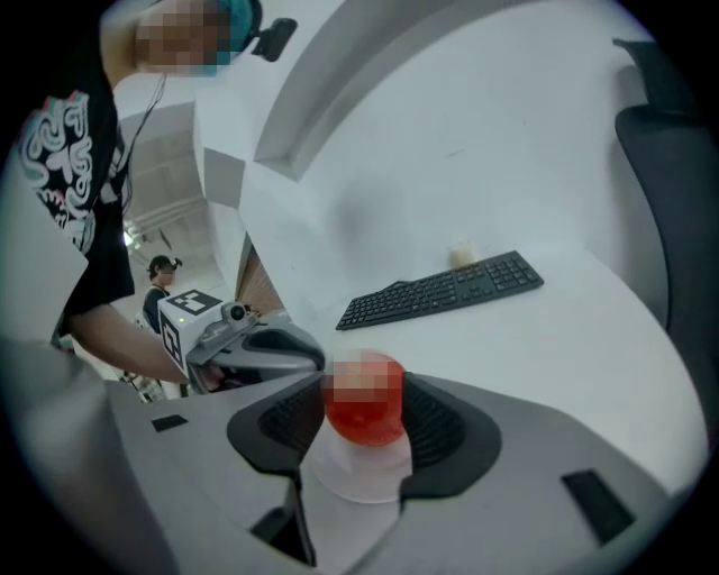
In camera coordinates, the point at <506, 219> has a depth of 29.9 cm.
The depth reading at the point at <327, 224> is 68.1 cm.
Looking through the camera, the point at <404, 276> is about 56.1 cm away.
